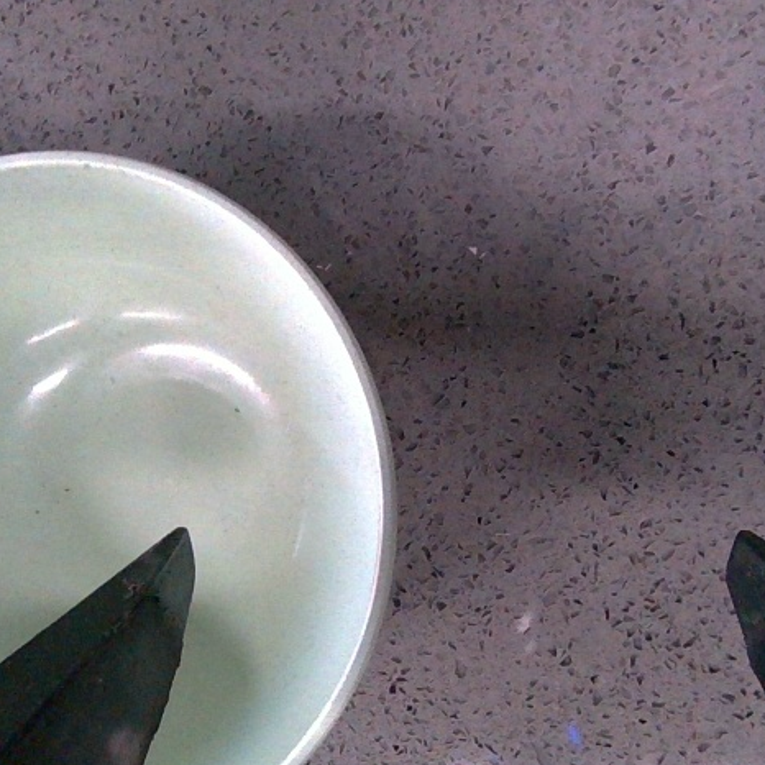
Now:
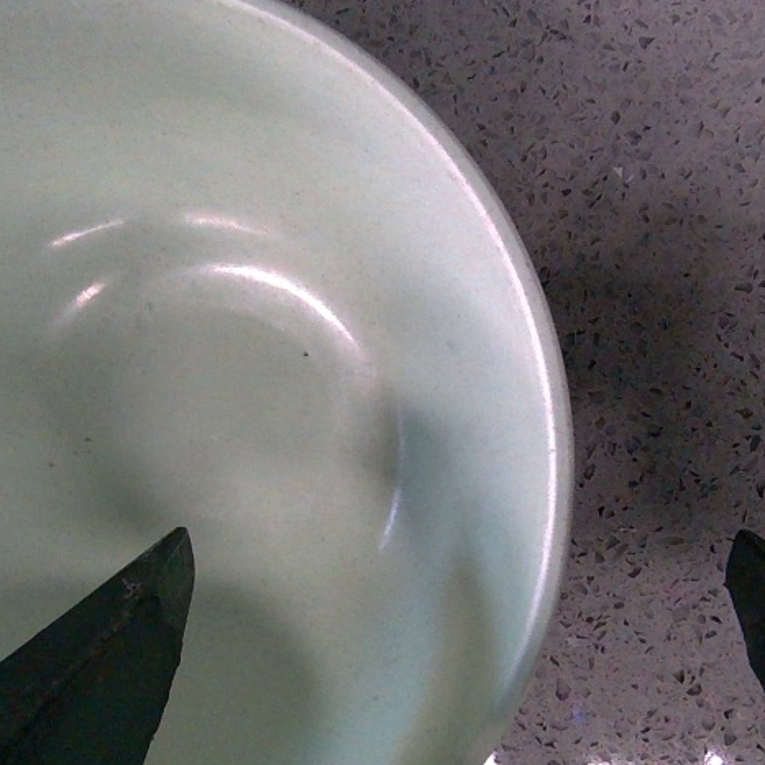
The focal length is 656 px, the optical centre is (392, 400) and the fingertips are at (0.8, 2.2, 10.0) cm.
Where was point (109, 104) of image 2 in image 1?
[68, 237]
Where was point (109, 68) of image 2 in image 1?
[65, 214]
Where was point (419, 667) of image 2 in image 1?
[327, 650]
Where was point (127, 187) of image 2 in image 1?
[87, 293]
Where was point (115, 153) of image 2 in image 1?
[75, 270]
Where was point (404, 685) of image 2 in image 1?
[316, 666]
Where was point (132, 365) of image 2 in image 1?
[100, 427]
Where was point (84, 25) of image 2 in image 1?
[46, 188]
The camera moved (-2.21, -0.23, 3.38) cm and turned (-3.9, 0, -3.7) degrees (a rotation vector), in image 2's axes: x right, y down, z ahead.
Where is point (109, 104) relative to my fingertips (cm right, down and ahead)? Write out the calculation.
Same point in image 1: (68, 237)
Lens distortion: small
Without the rotation = (68, 237) rotated by (3.9, 0, 3.7) degrees = (74, 168)
Shift in y = 168 − 104 = 64 px
Pixels from centre = 168 − 400 = -232 px
Depth = (focal length × move down − pixels from centre × move ahead) / shift = (656 × (-0.23) − (-232) × 3.38) / 64 = (-150.88 − (-784.16)) / 64 = 633.28 / 64 = 9.9 cm
Right of the camera = (x − centre x) × depth / focal length = (109 − 392) × 9.9 / 656 = -4.3 cm
Down from the camera = (y − centre y) × depth / focal length = (104 − 400) × 9.9 / 656 = -4.5 cm
Offset = (right, down, depth) − fingertips = (-4.3, -4.5, 9.9) − (0.8, 2.2, 10.0) = (-5.1, -6.7, -0.1) cm
If I closed now, would that point be between the fingertips? no
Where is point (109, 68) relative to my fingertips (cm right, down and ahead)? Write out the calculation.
Same point in image 1: (65, 214)
Lens distortion: small
Without the rotation = (65, 214) rotated by (3.9, 0, 3.7) degrees = (72, 143)
Shift in y = 143 − 68 = 75 px
Pixels from centre = 143 − 400 = -257 px
Depth = (focal length × move down − pixels from centre × move ahead) / shift = (656 × (-0.23) − (-257) × 3.38) / 75 = (-150.88 − (-868.66)) / 75 = 717.78 / 75 = 9.6 cm
Right of the camera = (x − centre x) × depth / focal length = (109 − 392) × 9.6 / 656 = -4.1 cm
Down from the camera = (y − centre y) × depth / focal length = (68 − 400) × 9.6 / 656 = -4.9 cm
Offset = (right, down, depth) − fingertips = (-4.1, -4.9, 9.6) − (0.8, 2.2, 10.0) = (-4.9, -7.1, -0.4) cm
If I closed now, would that point be between the fingertips? no
